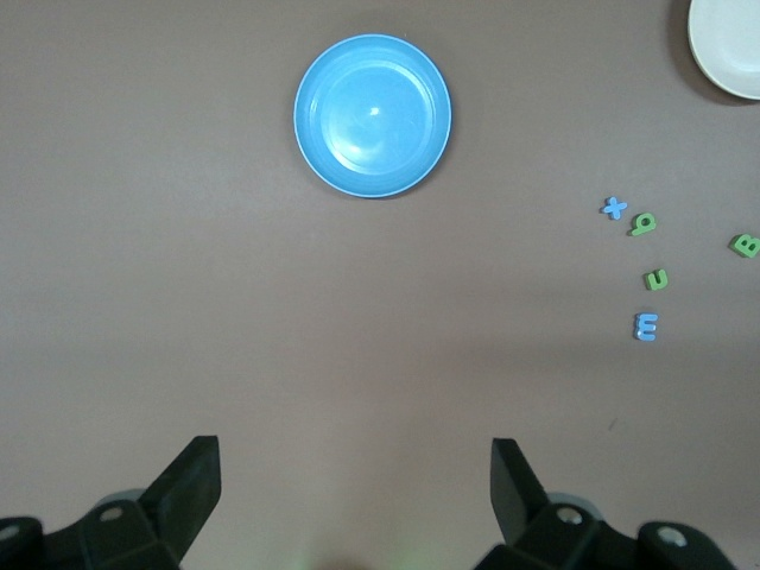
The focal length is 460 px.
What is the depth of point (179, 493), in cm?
12.1
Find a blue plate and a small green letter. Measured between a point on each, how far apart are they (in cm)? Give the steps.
Blue plate: pixel (373, 103), depth ≈ 59.5 cm
Small green letter: pixel (742, 244), depth ≈ 60.8 cm
Offset in the image plane ≈ 52.3 cm
Depth offset = 60.8 - 59.5 = 1.3 cm
Distance = √(offset in the image plane² + depth offset²) = √(52.3² + 1.3²) = 52.3 cm
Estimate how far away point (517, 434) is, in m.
0.656
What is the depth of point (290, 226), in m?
0.629
